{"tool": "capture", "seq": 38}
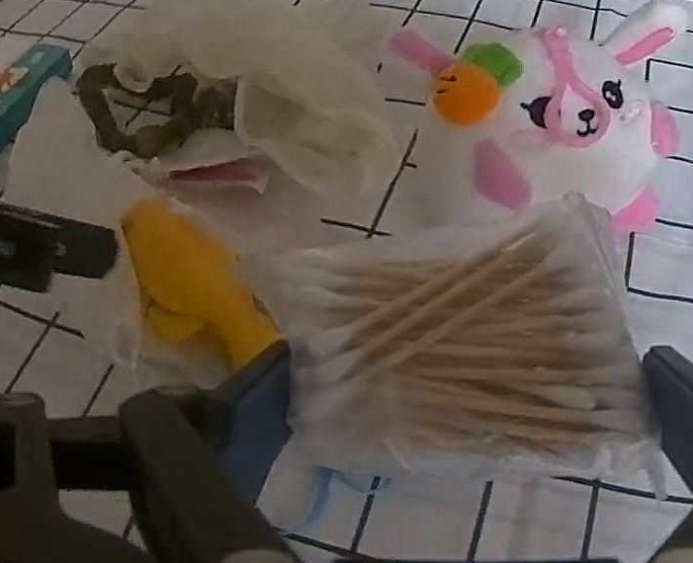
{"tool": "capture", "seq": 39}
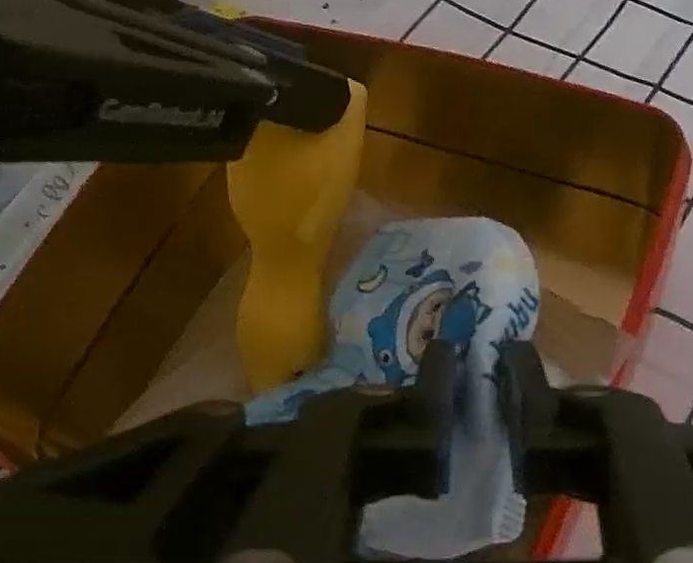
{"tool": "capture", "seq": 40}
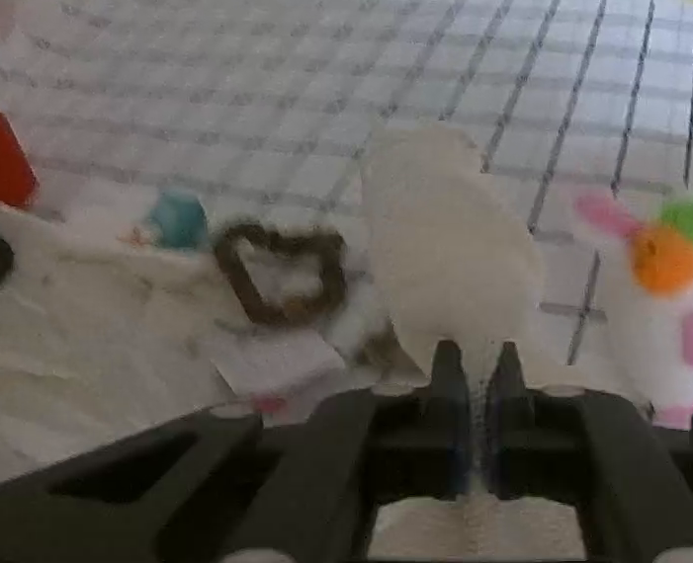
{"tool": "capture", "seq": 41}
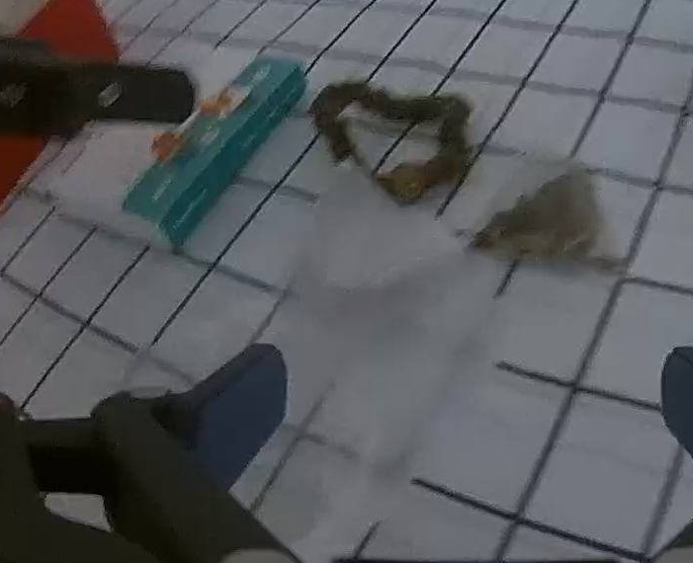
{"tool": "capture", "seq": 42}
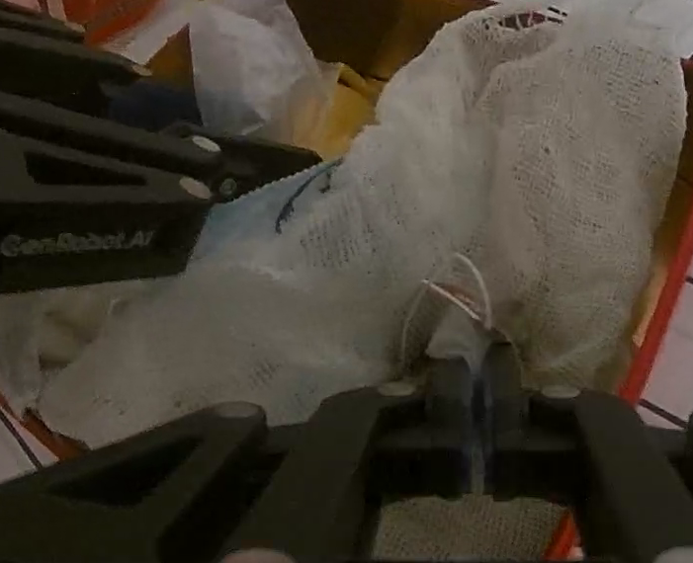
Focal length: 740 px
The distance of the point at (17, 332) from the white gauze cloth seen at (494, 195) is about 12.0 centimeters.
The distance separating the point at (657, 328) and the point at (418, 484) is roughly 8.8 centimeters.
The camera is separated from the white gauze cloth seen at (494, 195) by 17.3 centimeters.
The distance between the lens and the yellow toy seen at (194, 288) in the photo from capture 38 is 28.2 centimeters.
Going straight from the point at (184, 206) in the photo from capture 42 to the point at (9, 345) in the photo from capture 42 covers 6.3 centimeters.
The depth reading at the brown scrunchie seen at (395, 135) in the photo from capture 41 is 32.3 centimeters.
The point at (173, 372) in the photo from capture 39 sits 26.1 centimeters from the camera.
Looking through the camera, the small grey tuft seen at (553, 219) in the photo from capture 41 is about 26.2 centimeters away.
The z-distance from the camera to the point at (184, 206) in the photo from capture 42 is 14.1 centimeters.
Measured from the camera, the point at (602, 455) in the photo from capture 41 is 20.6 centimeters away.
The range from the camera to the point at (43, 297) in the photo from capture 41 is 31.7 centimeters.
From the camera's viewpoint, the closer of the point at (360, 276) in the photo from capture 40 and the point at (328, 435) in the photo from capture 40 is the point at (328, 435) in the photo from capture 40.
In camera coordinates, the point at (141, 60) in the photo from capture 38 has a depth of 36.1 centimeters.
